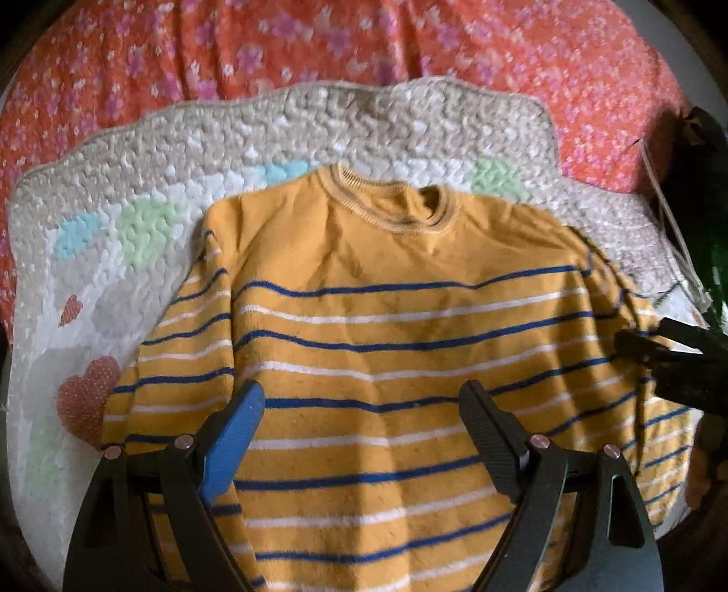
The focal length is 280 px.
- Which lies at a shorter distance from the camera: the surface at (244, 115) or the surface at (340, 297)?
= surface at (340, 297)
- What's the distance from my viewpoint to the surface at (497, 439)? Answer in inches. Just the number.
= 2.9
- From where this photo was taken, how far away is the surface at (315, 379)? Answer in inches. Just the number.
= 5.7
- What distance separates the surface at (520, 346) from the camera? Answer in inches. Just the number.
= 7.3
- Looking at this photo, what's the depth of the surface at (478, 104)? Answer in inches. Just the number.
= 9.9
